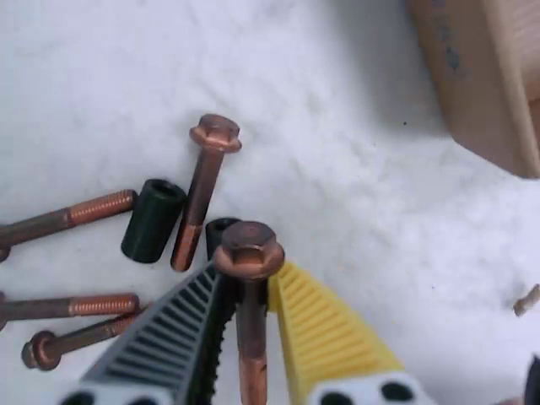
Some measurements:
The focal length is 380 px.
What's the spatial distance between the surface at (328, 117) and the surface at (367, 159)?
23 mm.
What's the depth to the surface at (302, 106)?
148 mm.
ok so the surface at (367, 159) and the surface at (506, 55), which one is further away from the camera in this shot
The surface at (367, 159).
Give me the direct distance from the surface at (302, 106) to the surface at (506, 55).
69 mm.
